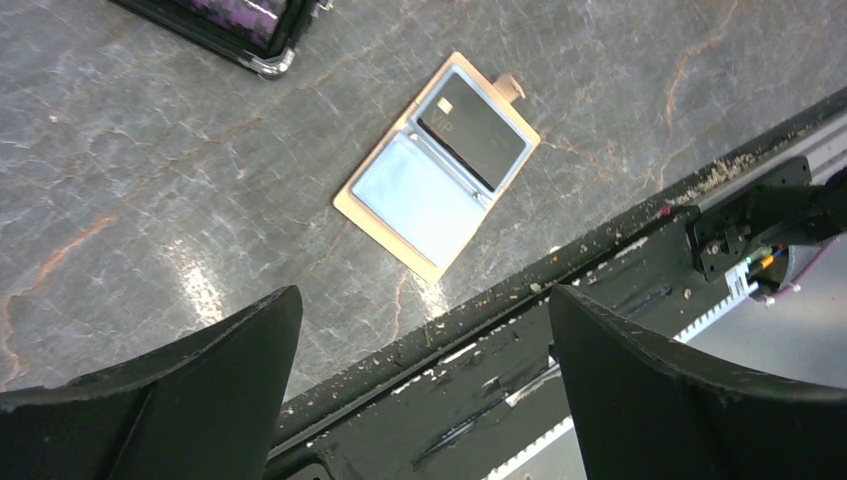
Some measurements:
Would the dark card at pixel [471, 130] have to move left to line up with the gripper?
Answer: yes
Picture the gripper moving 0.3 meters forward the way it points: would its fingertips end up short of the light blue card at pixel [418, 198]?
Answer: no
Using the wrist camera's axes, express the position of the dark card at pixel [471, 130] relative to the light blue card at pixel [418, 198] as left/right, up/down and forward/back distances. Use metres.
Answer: 0.042 meters right / 0.055 meters up / 0.012 meters forward
